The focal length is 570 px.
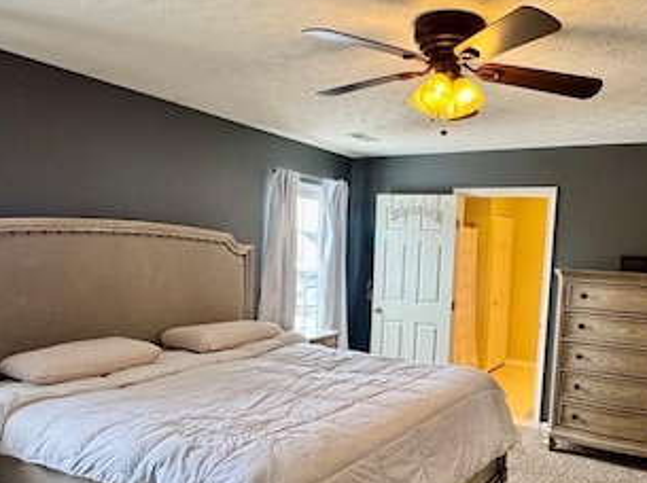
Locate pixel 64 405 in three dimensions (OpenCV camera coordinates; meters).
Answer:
(-1.03, 0.69, 2.42)

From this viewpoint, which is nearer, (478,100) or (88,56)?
(478,100)

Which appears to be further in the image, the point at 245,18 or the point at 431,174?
the point at 431,174

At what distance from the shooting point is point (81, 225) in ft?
11.3

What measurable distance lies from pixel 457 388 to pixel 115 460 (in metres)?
1.53

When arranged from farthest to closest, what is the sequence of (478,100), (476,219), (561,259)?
(476,219)
(561,259)
(478,100)

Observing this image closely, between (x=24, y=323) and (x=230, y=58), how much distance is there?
5.64 ft

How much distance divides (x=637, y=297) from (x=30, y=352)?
3.68m

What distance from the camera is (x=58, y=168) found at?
3.46 meters

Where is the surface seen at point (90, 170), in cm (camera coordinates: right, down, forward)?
(-132, -38, 361)

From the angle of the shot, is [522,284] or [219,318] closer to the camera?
[219,318]

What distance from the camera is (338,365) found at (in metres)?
3.21

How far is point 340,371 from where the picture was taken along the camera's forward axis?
305 centimetres

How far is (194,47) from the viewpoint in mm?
2923

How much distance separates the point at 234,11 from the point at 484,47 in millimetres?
1042

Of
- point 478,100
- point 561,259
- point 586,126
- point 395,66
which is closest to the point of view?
point 478,100

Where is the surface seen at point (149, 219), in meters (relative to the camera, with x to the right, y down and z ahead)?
(-1.09, -0.11, 3.91)

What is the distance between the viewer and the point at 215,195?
4.35 metres

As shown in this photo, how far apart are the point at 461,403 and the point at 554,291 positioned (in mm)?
2314

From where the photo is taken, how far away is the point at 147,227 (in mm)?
3764

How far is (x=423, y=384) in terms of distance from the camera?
2680 mm

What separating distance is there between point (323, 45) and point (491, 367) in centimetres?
519

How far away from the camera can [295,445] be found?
1843 millimetres
